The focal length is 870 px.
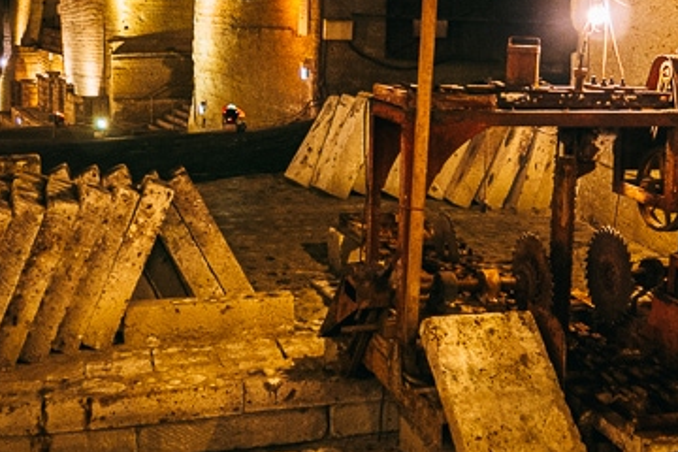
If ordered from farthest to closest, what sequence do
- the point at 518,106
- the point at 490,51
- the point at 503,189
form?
the point at 490,51 → the point at 503,189 → the point at 518,106

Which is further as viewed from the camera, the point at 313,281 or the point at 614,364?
the point at 313,281

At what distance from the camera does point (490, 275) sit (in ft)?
16.2

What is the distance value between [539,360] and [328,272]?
3.47 metres

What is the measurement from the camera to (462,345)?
4179mm

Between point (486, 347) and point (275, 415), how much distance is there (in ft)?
4.19

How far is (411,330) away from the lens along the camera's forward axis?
4504 mm

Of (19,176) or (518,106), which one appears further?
(19,176)

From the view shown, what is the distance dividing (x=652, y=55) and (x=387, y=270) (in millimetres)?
4076

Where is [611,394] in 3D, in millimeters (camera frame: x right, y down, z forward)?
(1339, 818, 4305)

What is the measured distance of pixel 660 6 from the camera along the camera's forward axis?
732 centimetres

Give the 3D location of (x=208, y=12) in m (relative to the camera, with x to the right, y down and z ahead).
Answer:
(-2.66, -4.37, 17.58)

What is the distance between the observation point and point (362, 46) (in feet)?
42.1

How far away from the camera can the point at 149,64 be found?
20.1 meters

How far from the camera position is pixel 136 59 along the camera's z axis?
19.9 m

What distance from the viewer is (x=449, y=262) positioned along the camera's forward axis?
5.37m

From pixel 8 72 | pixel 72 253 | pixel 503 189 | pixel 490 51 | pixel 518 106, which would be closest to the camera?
pixel 518 106

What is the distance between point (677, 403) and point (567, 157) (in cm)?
143

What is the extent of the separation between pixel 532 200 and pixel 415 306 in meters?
5.81

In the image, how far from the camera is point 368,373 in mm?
5032

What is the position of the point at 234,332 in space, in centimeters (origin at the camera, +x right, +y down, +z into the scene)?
(-68, 69, 592)

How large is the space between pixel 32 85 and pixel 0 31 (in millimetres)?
10051

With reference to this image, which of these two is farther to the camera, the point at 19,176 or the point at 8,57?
the point at 8,57
